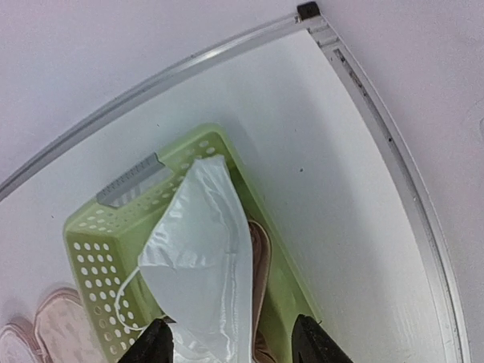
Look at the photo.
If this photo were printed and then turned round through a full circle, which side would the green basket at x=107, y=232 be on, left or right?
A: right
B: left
B

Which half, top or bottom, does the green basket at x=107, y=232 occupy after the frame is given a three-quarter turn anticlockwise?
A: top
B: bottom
A

